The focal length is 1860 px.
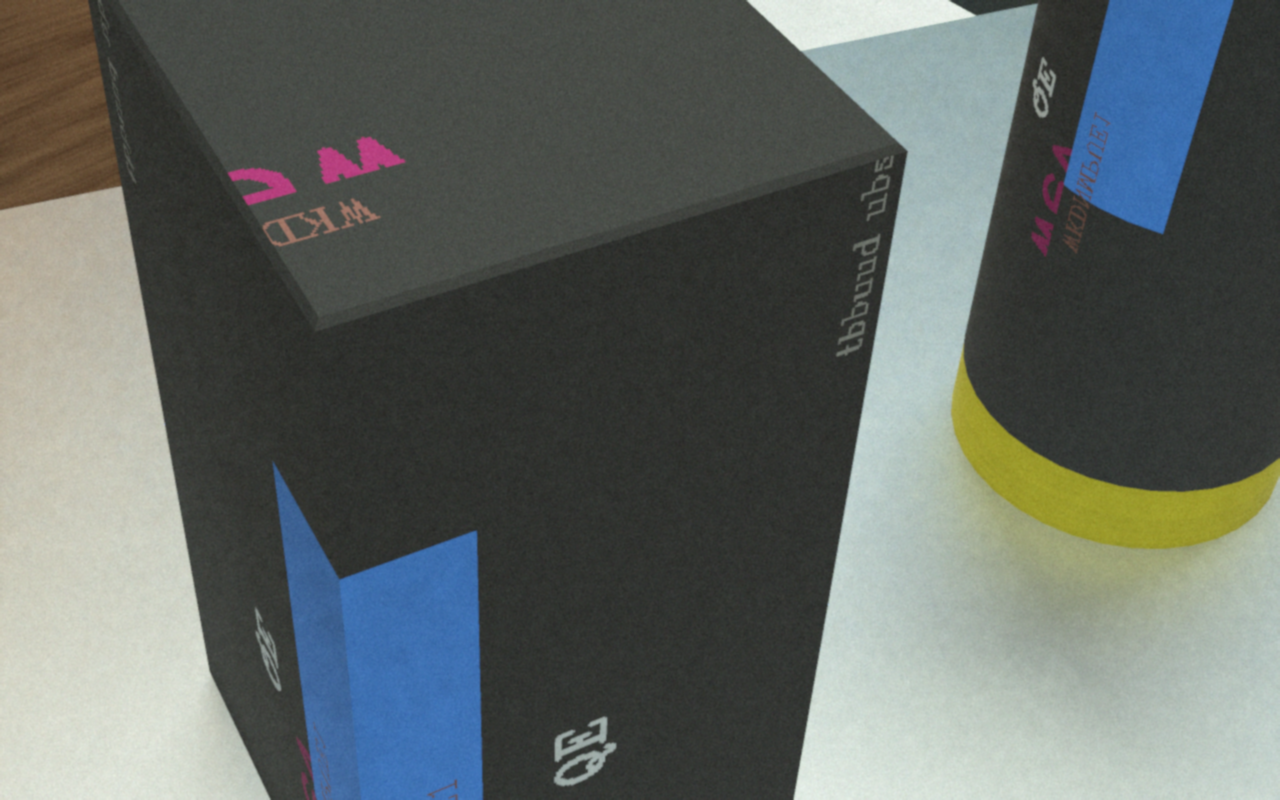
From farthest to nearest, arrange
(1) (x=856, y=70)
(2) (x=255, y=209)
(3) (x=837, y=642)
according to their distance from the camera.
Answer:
1. (1) (x=856, y=70)
2. (3) (x=837, y=642)
3. (2) (x=255, y=209)

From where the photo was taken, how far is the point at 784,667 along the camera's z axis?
24.8 cm

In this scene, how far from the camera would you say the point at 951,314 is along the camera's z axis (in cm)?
38.0

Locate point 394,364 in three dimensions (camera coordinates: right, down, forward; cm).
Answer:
(-2.3, -0.3, 17.6)

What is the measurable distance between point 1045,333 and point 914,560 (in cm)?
4.7

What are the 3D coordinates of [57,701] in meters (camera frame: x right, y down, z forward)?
(-0.094, 0.049, 0.299)

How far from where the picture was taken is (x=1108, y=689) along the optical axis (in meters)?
0.311

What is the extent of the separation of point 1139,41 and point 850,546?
0.105 meters

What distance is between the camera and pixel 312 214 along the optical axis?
18.0 centimetres

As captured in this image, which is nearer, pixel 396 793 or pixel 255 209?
pixel 255 209

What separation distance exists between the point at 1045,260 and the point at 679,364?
12.9 centimetres

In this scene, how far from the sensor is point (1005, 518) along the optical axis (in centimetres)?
33.9

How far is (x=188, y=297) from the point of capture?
0.219 m

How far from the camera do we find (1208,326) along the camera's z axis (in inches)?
11.74

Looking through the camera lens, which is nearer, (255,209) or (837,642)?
(255,209)

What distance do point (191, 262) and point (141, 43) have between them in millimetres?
25

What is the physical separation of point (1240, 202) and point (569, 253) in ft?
0.469

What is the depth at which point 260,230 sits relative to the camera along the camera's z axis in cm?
17.8

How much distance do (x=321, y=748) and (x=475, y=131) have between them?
0.280 feet

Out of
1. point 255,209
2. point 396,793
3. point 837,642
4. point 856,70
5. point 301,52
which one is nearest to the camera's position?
point 255,209

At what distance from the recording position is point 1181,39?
0.878 ft

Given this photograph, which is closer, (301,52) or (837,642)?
(301,52)

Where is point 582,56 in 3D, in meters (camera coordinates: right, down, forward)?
(-0.006, -0.037, 0.202)
